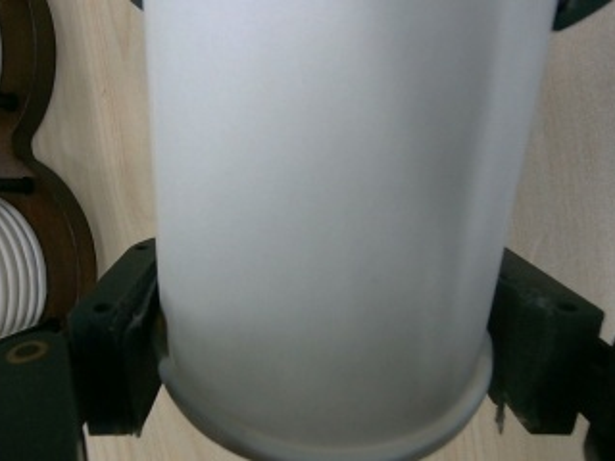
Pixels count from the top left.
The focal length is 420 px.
From the viewpoint of this photo, the surface at <39, 106> is 18.2 centimeters away.
Seen from the camera, the surface at <73, 173> lies at a depth of 18.5 centimeters.
The distance from the camera to the surface at <312, 271> is 4.8 centimeters.
Of the surface at <598, 187> and the surface at <187, 56>, the shallower in depth is the surface at <187, 56>.
The real-world distance between the surface at <187, 56> and the surface at <39, 106> is approximately 17.8 centimeters.
Measured from the camera, the closer of the surface at <542, 219> and the surface at <162, 302> is the surface at <162, 302>.
The real-world distance between the surface at <162, 302> and the surface at <73, 173> is approximately 15.4 centimeters.
